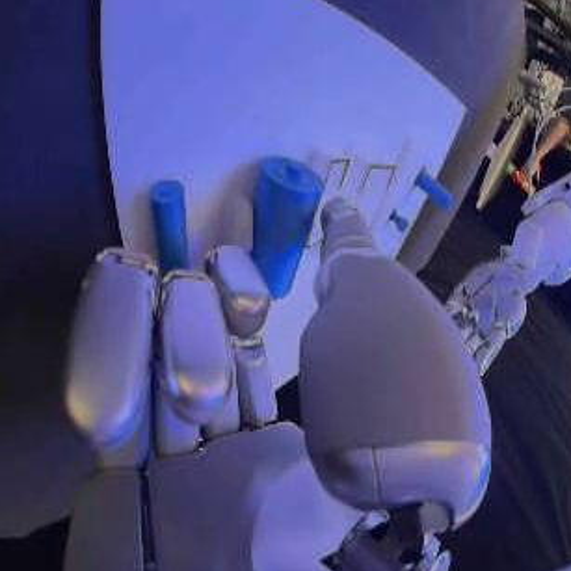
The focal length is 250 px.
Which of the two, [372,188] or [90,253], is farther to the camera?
[372,188]

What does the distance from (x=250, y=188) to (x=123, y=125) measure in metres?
0.069

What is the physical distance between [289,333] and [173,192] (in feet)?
0.652

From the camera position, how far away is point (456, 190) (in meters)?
0.455

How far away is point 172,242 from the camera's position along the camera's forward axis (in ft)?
0.313

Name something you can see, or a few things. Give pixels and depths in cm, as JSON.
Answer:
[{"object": "cylinder", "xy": [283, 218], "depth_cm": 11.8}, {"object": "thin blue peg", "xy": [172, 225], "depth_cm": 9.1}]

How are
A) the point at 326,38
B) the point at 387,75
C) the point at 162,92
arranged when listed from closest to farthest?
the point at 162,92 < the point at 326,38 < the point at 387,75

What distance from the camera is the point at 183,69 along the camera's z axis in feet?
0.245

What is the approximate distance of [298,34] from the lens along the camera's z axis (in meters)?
0.092

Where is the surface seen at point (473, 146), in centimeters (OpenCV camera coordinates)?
(36.2, -21.2, 37.5)

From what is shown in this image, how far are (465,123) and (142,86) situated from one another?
0.407 meters

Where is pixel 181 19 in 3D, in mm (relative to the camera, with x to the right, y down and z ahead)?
(-36, -74, 63)

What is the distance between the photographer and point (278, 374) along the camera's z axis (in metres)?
0.323

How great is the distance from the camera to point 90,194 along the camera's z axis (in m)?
0.079

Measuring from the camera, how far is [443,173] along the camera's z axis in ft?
1.091

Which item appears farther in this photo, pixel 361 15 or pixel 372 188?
pixel 372 188

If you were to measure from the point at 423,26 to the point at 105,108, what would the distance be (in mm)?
206

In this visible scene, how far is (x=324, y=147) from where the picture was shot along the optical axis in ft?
0.473
